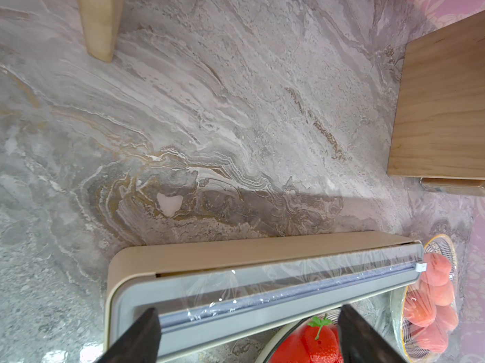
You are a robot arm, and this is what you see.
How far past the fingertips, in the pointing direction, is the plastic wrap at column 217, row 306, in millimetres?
40 millimetres
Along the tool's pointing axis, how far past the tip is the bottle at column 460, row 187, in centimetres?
26.6 centimetres
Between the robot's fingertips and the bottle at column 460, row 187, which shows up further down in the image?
the robot's fingertips
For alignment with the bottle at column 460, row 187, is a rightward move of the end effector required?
yes
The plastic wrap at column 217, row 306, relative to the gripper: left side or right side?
left
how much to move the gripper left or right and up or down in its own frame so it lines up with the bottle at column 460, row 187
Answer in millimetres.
right by 335 millimetres, down by 80 millimetres
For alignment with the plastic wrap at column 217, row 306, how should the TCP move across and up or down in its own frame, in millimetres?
left by 22 millimetres, down by 46 millimetres
